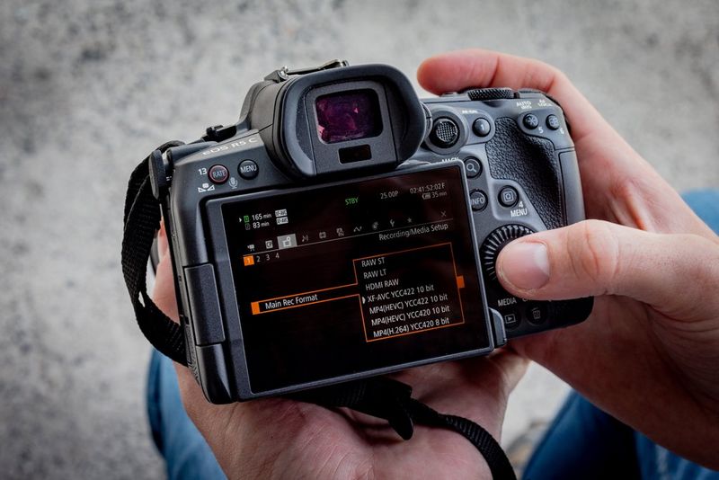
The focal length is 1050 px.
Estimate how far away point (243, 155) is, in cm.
34.1
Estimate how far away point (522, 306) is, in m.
0.368
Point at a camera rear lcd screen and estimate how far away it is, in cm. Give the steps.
Position in the image: (355, 277)
Edges: (238, 300), (474, 253)
Apparent size = sqrt((474 - 238)^2 + (300 - 253)^2) = 241 px
Actual size: about 8.0 cm
Distance from the camera = focal length * actual size / apparent size = 1050 * 8.0 / 241 = 34.9 cm
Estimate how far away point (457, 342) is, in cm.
35.5
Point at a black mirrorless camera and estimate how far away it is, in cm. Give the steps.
Position in the image: (359, 226)
Edges: (175, 280), (574, 165)
Apparent size = sqrt((574 - 175)^2 + (280 - 165)^2) = 415 px
Actual size: about 13.7 cm
Distance from the camera = focal length * actual size / apparent size = 1050 * 13.7 / 415 = 34.7 cm
